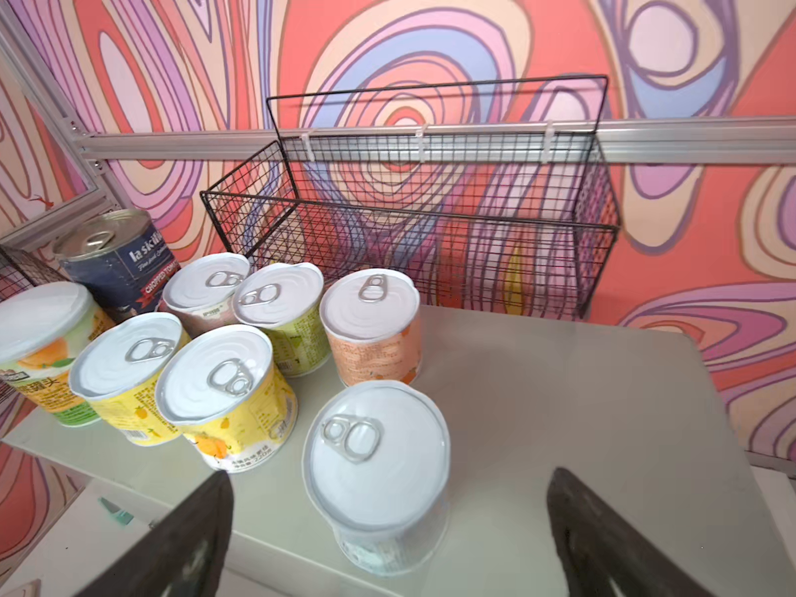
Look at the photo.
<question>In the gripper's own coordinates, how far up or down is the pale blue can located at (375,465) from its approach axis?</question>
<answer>Down by 56 millimetres.</answer>
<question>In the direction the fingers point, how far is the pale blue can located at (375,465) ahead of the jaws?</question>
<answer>50 millimetres.</answer>
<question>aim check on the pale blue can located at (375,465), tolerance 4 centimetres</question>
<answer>No.</answer>
